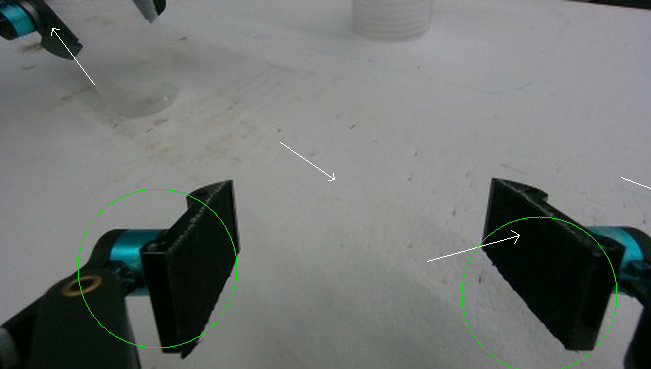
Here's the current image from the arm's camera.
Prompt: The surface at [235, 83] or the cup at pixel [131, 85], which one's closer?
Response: the cup at pixel [131, 85]

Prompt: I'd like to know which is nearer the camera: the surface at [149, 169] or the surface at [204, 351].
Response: the surface at [204, 351]

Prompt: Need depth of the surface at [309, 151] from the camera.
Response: 18.6 cm

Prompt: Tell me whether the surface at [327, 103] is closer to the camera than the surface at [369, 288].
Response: no

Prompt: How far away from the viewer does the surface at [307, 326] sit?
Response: 11.8 cm

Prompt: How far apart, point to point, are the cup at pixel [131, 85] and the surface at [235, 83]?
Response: 6.9 cm

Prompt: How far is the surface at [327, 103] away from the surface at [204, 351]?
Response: 15.9 cm

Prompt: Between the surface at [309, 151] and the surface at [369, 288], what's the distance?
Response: 8.7 cm

